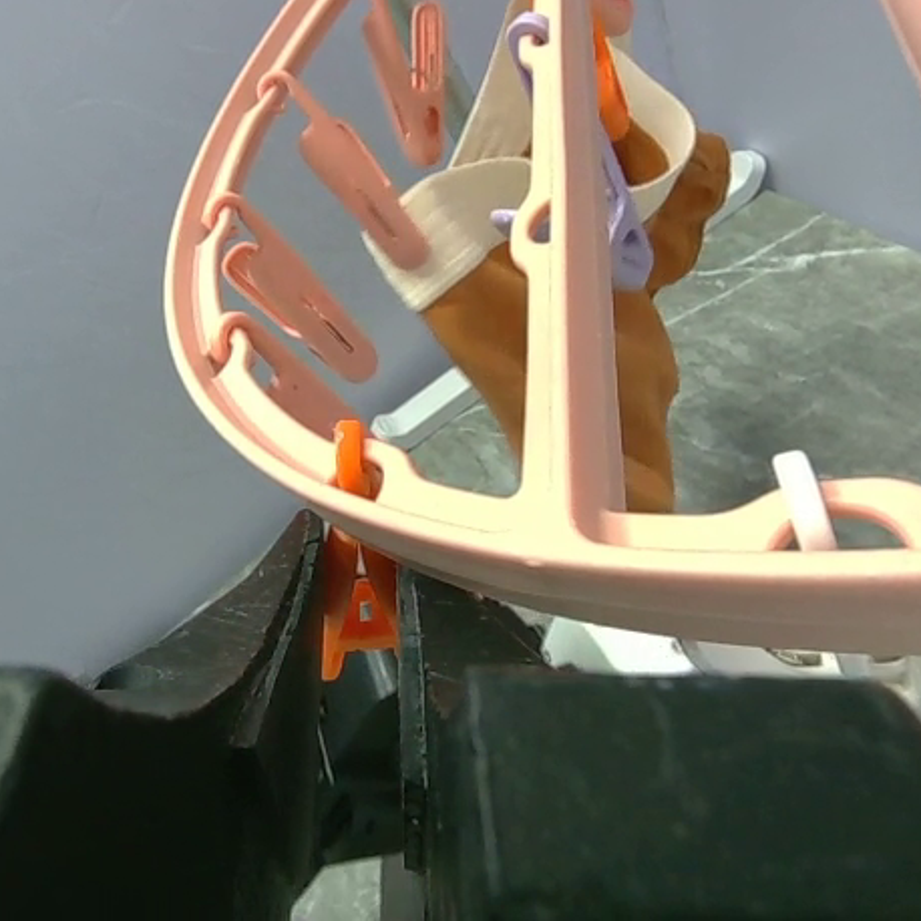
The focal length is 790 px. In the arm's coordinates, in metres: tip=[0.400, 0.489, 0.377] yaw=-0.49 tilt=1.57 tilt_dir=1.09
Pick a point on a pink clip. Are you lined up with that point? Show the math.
Pink clip: pixel (338, 155)
Where the gripper would land if lowered vertically: (363, 532)
Offset right in the image ≈ -0.018 m
Offset up in the image ≈ 0.151 m
Image right, in the arm's axes = (cos(yaw), sin(yaw)) = (cos(-0.49), sin(-0.49)) = (0.882, -0.471)
Image up, in the arm's axes = (-sin(yaw), cos(yaw)) = (0.471, 0.882)
Move = offset right × image right + offset up × image up = -0.018 × (0.882, -0.471) + 0.151 × (0.471, 0.882) = (0.055, 0.142) m
New position = tip + move = (0.400, 0.489) + (0.055, 0.142) = (0.455, 0.631) m
Length of the move = √(0.055² + 0.142²) = 0.152 m
Lined up (within 0.02 m)? 0.152 ≥ 0.02, so no
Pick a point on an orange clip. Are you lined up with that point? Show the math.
Orange clip: pixel (360, 600)
Where the gripper would land if lowered vertically: (363, 532)
Offset right in the image ≈ -0.002 m
Offset up in the image ≈ -0.013 m
Image right, in the arm's axes = (cos(yaw), sin(yaw)) = (cos(-0.49), sin(-0.49)) = (0.882, -0.471)
Image up, in the arm's axes = (-sin(yaw), cos(yaw)) = (0.471, 0.882)
Move = offset right × image right + offset up × image up = -0.002 × (0.882, -0.471) + (-0.013) × (0.471, 0.882) = (-0.008, -0.011) m
New position = tip + move = (0.400, 0.489) + (-0.008, -0.011) = (0.392, 0.478) m
Length of the move = √((-0.008)² + (-0.011)²) = 0.014 m
Lined up (within 0.02 m)? 0.014 < 0.02, so yes
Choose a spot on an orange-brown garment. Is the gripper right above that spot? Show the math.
Orange-brown garment: pixel (477, 318)
Where the gripper would land if lowered vertically: (363, 532)
Offset right in the image ≈ -0.002 m
Offset up in the image ≈ 0.131 m
Image right, in the arm's axes = (cos(yaw), sin(yaw)) = (cos(-0.49), sin(-0.49)) = (0.882, -0.471)
Image up, in the arm's axes = (-sin(yaw), cos(yaw)) = (0.471, 0.882)
Move = offset right × image right + offset up × image up = -0.002 × (0.882, -0.471) + 0.131 × (0.471, 0.882) = (0.060, 0.116) m
New position = tip + move = (0.400, 0.489) + (0.060, 0.116) = (0.460, 0.605) m
Length of the move = √(0.060² + 0.116²) = 0.131 m
Lined up (within 0.02 m)? 0.131 ≥ 0.02, so no
